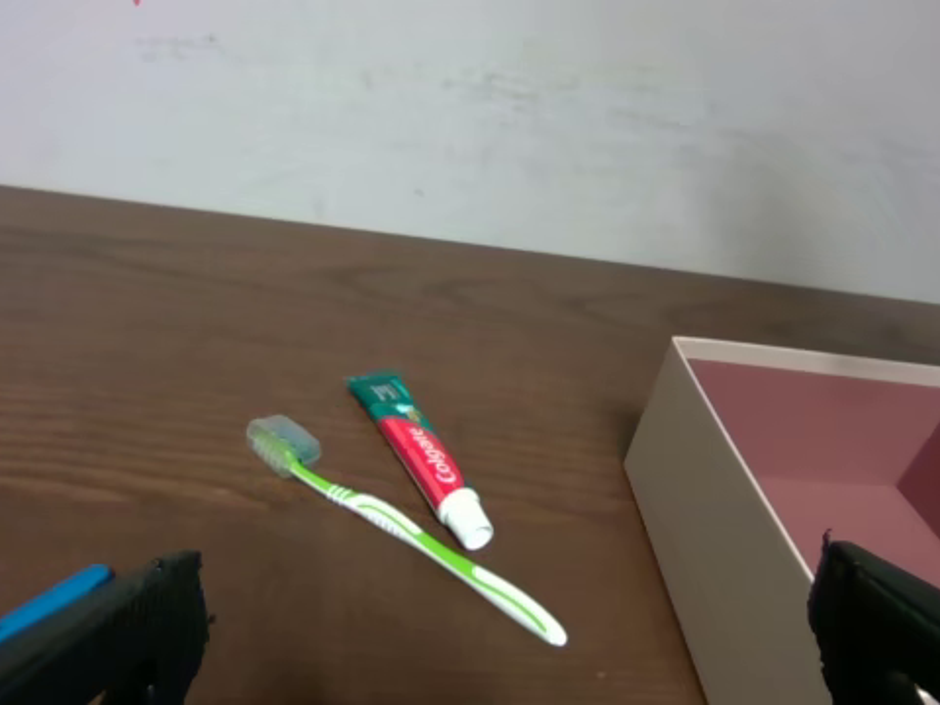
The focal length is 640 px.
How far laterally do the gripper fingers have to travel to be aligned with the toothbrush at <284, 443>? 0.108 m left
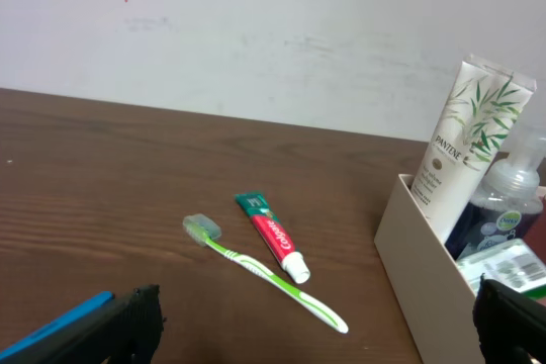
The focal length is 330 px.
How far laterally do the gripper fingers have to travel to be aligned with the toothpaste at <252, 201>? 0.068 m left
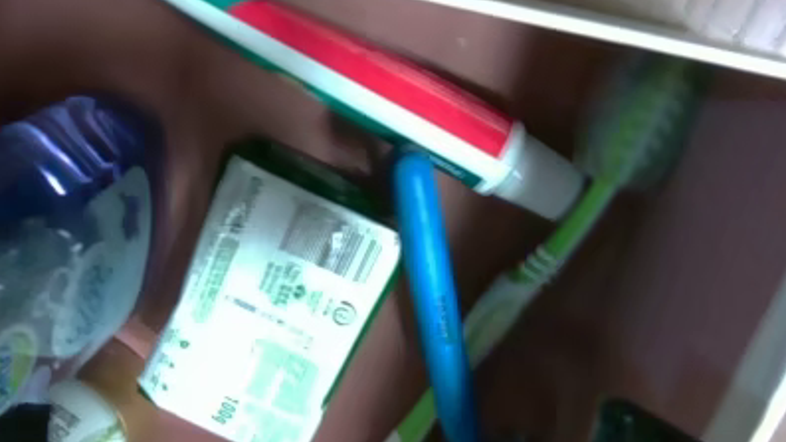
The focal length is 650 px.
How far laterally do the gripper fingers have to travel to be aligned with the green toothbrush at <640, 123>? 0.078 m right
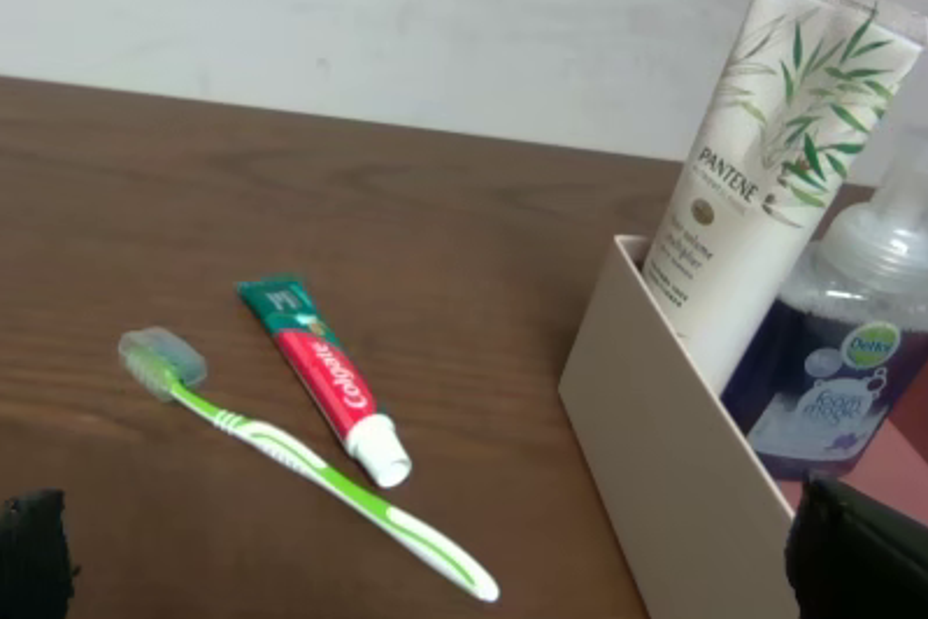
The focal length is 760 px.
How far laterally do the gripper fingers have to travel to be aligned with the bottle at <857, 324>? 0.176 m right
